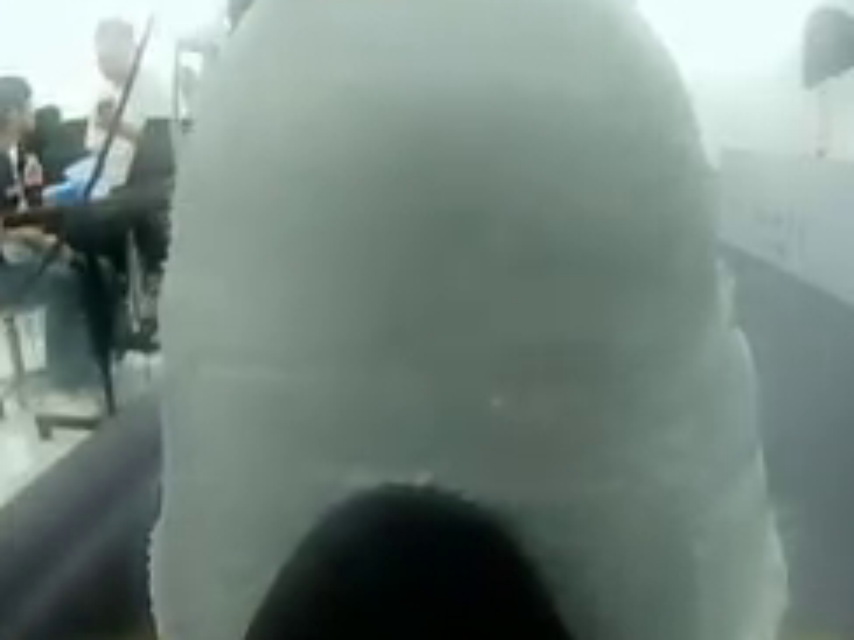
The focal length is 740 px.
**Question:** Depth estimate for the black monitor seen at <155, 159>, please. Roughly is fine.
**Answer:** 2133mm.

